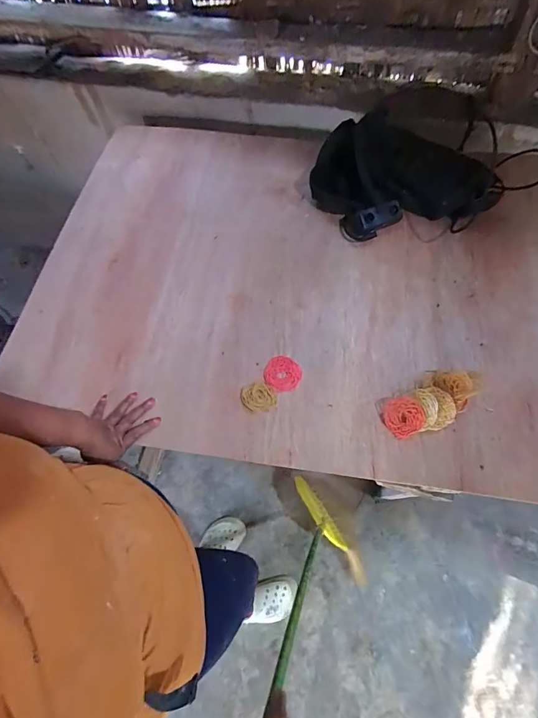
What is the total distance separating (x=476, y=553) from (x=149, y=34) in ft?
5.807

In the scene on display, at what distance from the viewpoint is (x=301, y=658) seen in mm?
1132

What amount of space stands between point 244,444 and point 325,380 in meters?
0.182

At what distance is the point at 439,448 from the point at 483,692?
1000 millimetres

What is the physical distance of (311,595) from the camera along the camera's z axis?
120.8 cm

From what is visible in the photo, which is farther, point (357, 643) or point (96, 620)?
point (357, 643)

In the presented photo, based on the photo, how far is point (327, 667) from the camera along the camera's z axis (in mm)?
1120

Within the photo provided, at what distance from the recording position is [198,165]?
3.142ft

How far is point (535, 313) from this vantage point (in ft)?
2.253

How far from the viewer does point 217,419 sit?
672mm

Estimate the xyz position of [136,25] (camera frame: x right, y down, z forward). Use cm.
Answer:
(-32.7, -82.6, 96.4)

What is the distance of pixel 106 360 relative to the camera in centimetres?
74.6

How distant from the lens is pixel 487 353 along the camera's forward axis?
672mm

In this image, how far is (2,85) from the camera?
45.93 inches

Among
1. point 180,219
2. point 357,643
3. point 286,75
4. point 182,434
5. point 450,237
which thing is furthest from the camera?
point 357,643

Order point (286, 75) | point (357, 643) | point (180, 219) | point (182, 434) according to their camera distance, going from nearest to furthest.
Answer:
point (182, 434) < point (180, 219) < point (286, 75) < point (357, 643)

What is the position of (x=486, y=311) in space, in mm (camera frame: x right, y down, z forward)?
(411, -91, 708)

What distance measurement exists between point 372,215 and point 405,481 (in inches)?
20.62

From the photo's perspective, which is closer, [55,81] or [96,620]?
[96,620]

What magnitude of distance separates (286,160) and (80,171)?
2.900 ft

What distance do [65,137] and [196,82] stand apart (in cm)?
51.7

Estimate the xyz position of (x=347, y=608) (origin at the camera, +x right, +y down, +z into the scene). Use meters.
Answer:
(0.249, 0.788, 1.203)

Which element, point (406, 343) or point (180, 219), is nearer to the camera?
point (406, 343)
